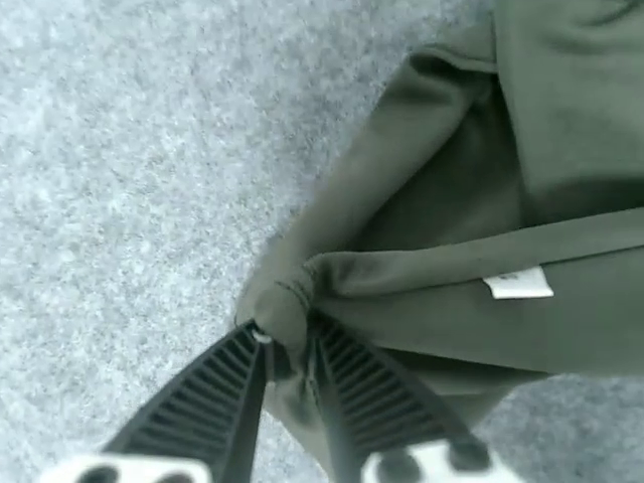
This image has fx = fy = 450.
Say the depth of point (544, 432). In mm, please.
174 mm
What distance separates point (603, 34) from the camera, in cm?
13.2 cm
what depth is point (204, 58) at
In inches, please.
6.7 in
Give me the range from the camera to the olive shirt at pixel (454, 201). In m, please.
0.149 m
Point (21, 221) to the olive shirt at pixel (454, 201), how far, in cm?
17.1 cm
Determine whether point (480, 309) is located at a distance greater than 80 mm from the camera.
Yes
